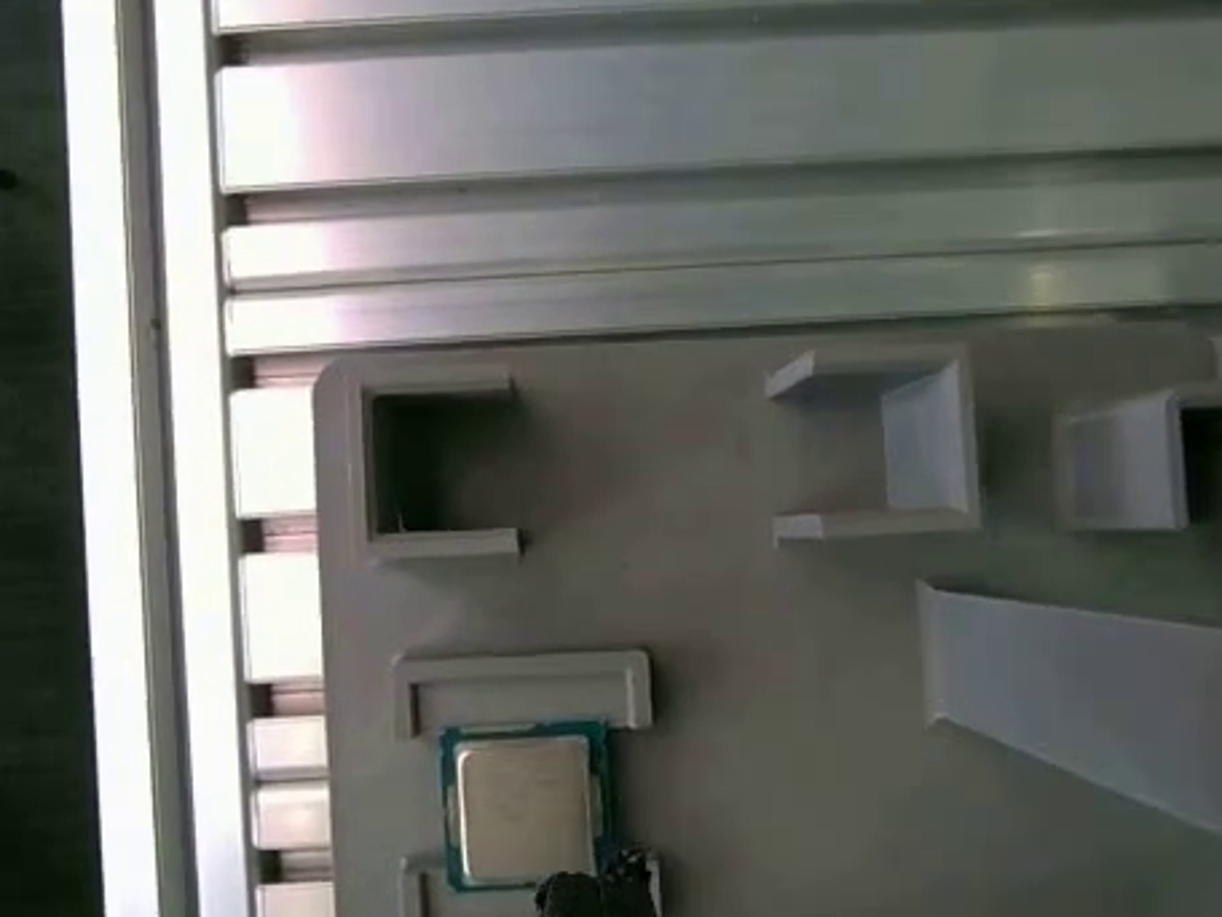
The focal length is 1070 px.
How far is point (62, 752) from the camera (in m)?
1.112
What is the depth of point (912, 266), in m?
0.261
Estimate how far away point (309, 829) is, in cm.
25.7
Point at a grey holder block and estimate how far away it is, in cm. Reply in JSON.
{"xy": [1207, 451], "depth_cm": 23.5}
